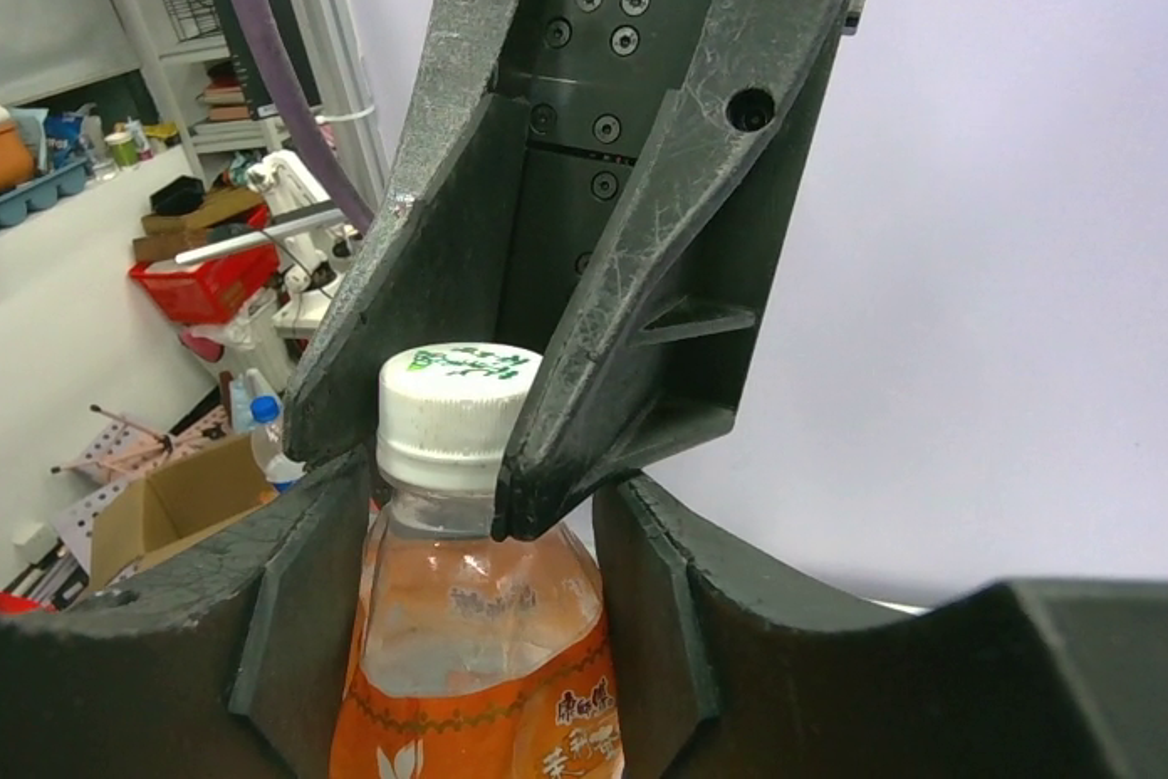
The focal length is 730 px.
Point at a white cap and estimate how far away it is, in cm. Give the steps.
Pixel: (455, 385)
Edge pixels: (380, 415), (516, 419)
Size in pixels = sqrt((516 - 380)^2 + (419 - 415)^2) = 136 px
Physical size: about 2.1 cm
Depth = focal length * physical size / size in pixels = 730 * 2.1 / 136 = 11.3 cm
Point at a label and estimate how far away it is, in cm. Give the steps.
Pixel: (534, 727)
Edge pixels: (342, 706), (614, 697)
Size in pixels = sqrt((614 - 342)^2 + (706 - 697)^2) = 272 px
Physical size: about 4.3 cm
Depth = focal length * physical size / size in pixels = 730 * 4.3 / 272 = 11.5 cm
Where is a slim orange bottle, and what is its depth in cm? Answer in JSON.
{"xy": [479, 699], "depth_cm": 10.7}
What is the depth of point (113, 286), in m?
2.411
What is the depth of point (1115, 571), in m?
0.631
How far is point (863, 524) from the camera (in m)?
0.703
